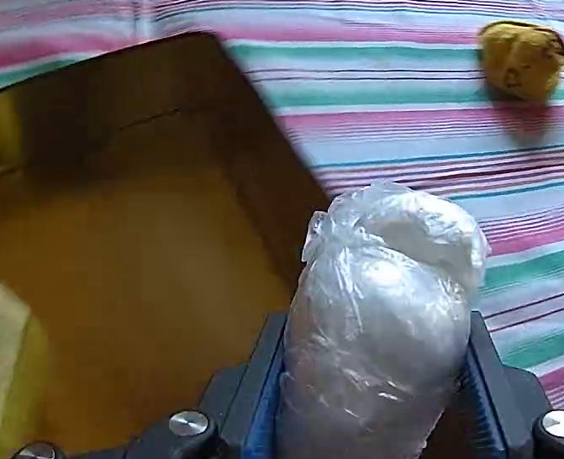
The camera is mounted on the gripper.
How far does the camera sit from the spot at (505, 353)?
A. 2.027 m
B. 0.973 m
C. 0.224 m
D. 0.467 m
C. 0.224 m
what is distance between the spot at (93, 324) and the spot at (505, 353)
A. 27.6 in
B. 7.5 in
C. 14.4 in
B. 7.5 in
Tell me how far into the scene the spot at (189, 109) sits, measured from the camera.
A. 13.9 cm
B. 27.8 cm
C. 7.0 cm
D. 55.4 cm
B. 27.8 cm
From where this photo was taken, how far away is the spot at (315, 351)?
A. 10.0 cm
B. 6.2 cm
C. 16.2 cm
A. 10.0 cm
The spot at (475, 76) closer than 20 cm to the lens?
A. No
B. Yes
A. No
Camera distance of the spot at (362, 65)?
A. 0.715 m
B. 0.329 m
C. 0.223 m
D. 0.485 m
B. 0.329 m
